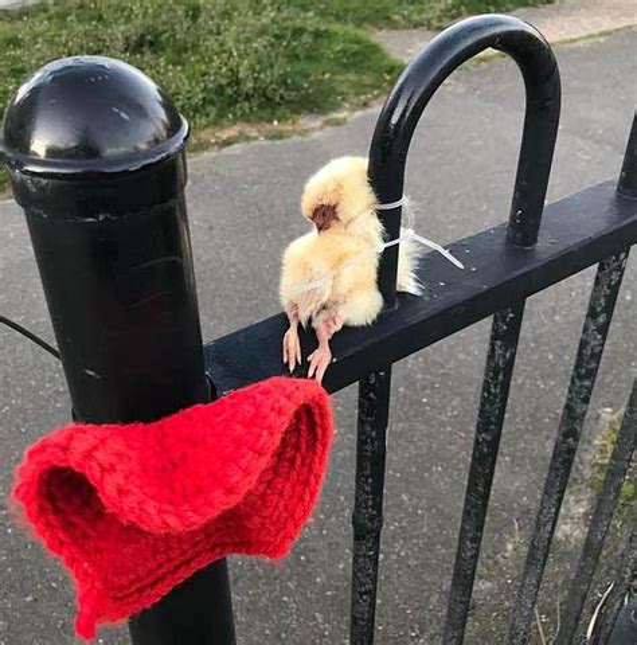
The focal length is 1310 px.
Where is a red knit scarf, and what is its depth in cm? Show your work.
Pixel: (175, 493)
Opposite edges: (46, 542), (331, 432)
Size in pixels = √((331 − 46)² + (542 − 432)²) = 305 px
Real size ≈ 17.0 cm
Depth = focal length × real size / size in pixels = 1310 × 17.0 / 305 = 73.0 cm
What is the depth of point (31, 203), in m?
0.686
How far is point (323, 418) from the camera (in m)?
0.758
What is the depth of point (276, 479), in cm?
76.3
